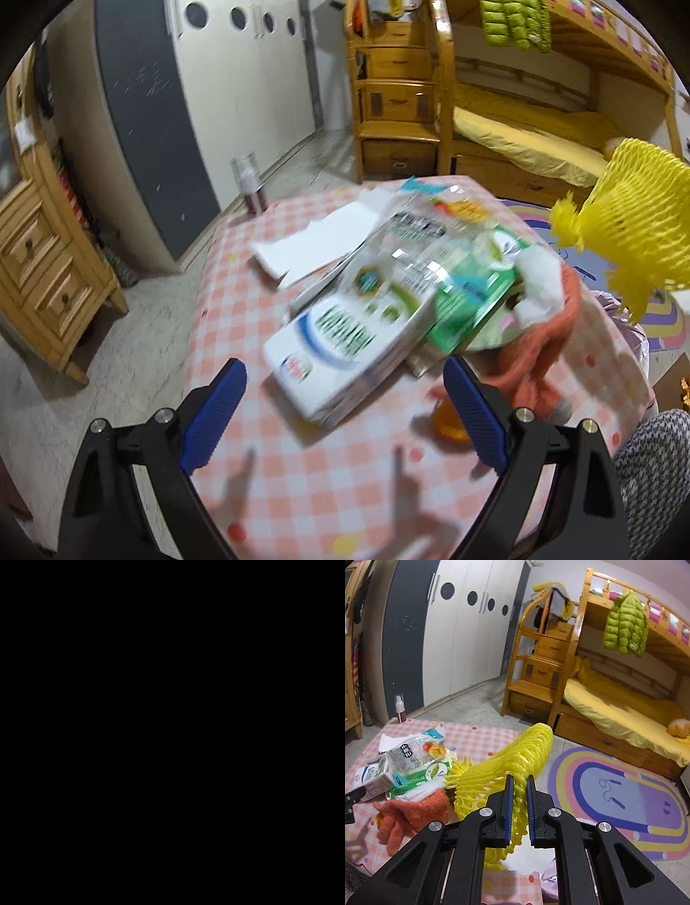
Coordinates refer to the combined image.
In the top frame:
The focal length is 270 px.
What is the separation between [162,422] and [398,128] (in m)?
1.522

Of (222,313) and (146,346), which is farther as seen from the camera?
(146,346)

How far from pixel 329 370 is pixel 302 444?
2.39 inches

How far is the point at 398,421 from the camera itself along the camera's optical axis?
6.42 inches

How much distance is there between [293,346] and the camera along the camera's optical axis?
0.168 metres

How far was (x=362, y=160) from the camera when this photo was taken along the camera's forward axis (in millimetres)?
1289

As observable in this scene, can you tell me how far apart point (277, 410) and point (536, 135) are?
5.715ft

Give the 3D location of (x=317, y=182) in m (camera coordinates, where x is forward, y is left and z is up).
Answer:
(1.426, 0.154, 0.622)

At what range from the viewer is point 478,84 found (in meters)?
1.651

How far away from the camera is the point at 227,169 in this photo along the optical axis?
115.9cm

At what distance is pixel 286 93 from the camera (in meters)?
1.502

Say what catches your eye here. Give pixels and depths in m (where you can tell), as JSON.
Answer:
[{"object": "pink checked tablecloth", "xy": [302, 474], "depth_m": 0.142}, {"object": "white milk carton", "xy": [345, 341], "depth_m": 0.162}, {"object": "clear plastic snack bag", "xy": [423, 233]}, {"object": "folded white paper", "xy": [315, 246], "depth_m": 0.302}, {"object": "green packet", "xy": [470, 293]}]

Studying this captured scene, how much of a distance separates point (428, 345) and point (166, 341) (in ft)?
2.923

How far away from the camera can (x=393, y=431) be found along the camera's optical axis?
6.25 inches

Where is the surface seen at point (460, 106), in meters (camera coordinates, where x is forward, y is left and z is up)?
(1.500, -0.875, 1.398)

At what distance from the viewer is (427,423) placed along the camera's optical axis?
0.159 m

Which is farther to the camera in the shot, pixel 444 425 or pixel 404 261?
pixel 404 261

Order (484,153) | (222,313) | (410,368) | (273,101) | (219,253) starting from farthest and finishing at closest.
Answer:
(273,101) → (484,153) → (219,253) → (222,313) → (410,368)
